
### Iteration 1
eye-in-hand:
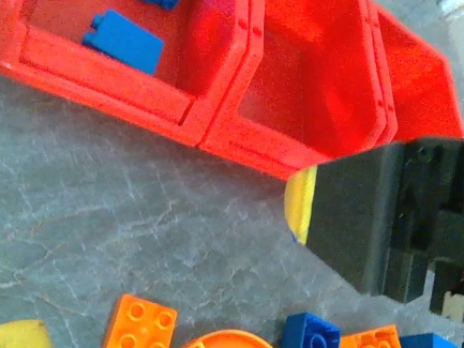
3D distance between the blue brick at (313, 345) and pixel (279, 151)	12.7 centimeters
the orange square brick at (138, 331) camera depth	21.3 centimeters

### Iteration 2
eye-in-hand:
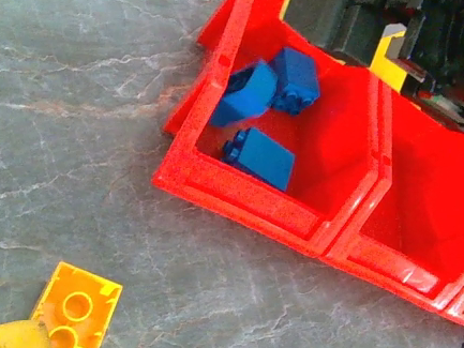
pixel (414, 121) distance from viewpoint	38.4 centimeters
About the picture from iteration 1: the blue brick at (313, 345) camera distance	26.4 centimeters
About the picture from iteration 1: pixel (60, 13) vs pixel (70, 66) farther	pixel (60, 13)
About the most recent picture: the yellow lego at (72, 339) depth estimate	18.8 centimeters
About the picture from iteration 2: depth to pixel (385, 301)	33.0 centimeters
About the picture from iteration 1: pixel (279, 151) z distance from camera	28.2 centimeters
